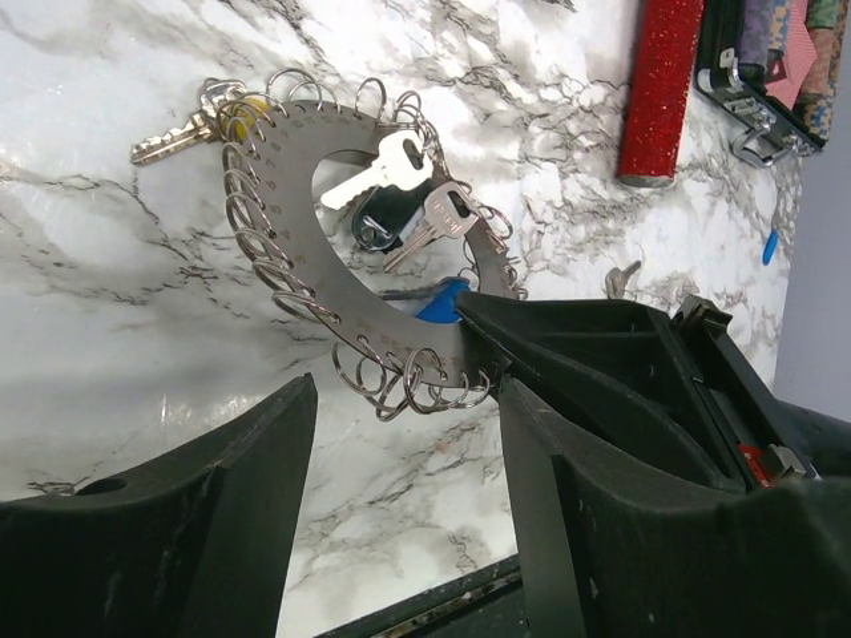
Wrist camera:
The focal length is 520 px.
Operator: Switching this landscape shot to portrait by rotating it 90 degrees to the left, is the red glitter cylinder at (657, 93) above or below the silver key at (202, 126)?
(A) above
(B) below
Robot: (A)
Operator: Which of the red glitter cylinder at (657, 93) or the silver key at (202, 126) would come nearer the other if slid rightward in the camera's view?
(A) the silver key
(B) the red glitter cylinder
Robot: (A)
